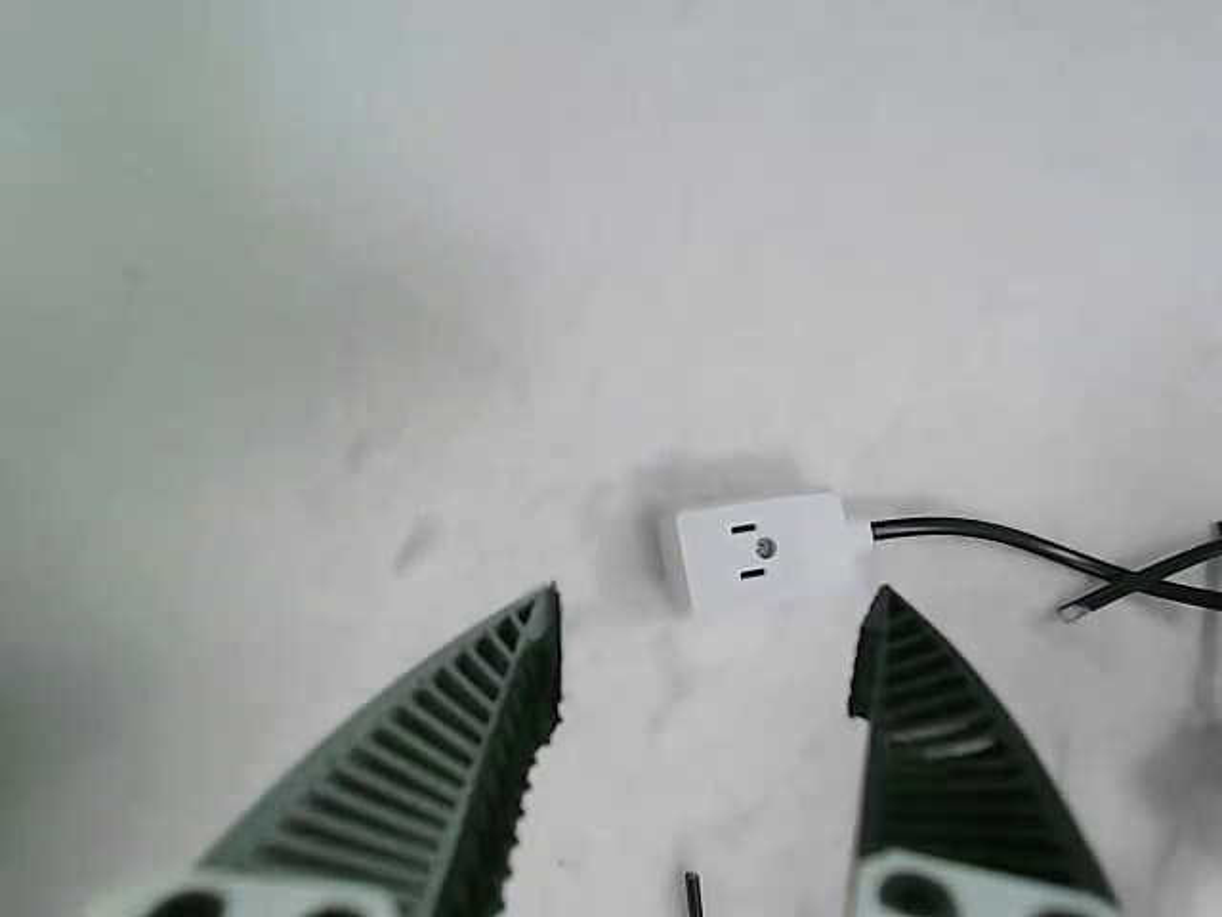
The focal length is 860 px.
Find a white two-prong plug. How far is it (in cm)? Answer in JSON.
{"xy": [778, 549], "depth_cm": 24.2}
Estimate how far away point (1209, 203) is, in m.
0.307
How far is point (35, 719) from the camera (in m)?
0.221
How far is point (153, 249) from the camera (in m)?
0.254
